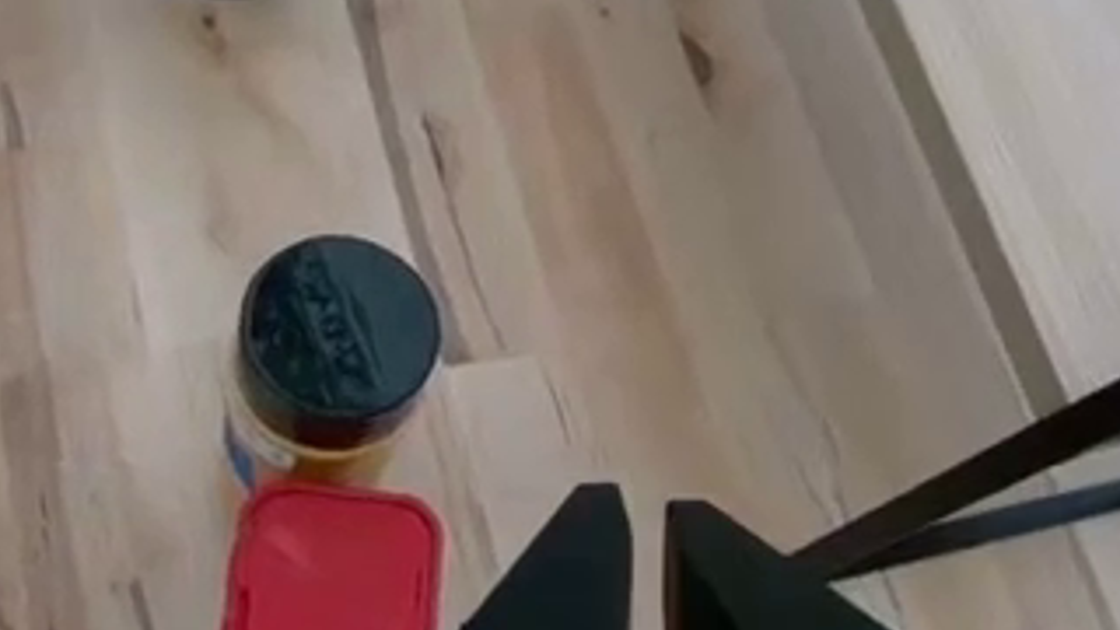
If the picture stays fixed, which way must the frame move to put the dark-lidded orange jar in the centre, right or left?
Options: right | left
left
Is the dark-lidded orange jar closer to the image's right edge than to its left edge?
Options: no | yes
no
